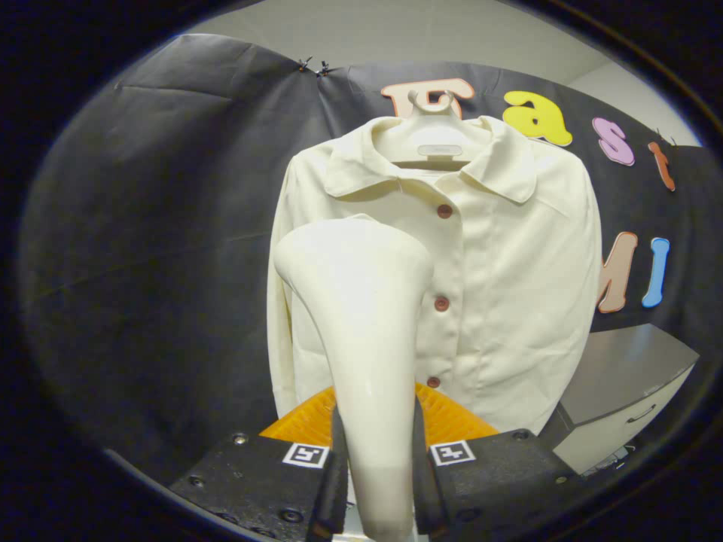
<question>Could you estimate how far the cream shirt at pixel (505,278) is from the camera? Report lengths in m. Just the number.</question>
<answer>0.215</answer>
<question>Could you estimate how far the surface at (275,124) is from the camera? Report lengths in m. Just the number.</question>
<answer>0.513</answer>
<question>Could you estimate how far the surface at (574,303) is from the camera? Report lengths in m. Just the number.</question>
<answer>0.194</answer>
<question>Could you estimate how far the surface at (513,339) is from the camera? Report lengths in m. Just the number.</question>
<answer>0.214</answer>
<question>Could you estimate how far the surface at (411,147) is from the camera? Report lengths in m. Just the number.</question>
<answer>0.245</answer>
<question>Could you estimate how far the surface at (534,316) is from the camera? Report lengths in m. Just the number.</question>
<answer>0.207</answer>
<question>Distance of the cream shirt at pixel (505,278) relative to the surface at (513,339)? Report lengths in m. Just the number.</question>
<answer>0.077</answer>
